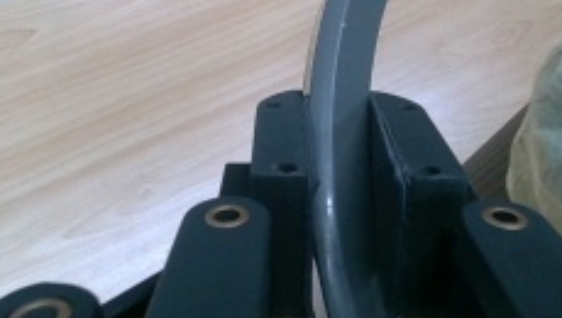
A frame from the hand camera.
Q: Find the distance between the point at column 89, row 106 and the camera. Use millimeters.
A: 414 mm from the camera.
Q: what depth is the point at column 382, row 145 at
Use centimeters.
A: 9 cm from the camera.
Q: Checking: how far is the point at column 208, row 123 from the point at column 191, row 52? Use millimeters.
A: Somewhere around 66 mm.
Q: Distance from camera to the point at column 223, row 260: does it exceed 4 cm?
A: yes
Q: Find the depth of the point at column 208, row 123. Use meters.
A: Maybe 0.43 m.
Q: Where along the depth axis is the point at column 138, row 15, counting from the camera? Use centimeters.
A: 45 cm.
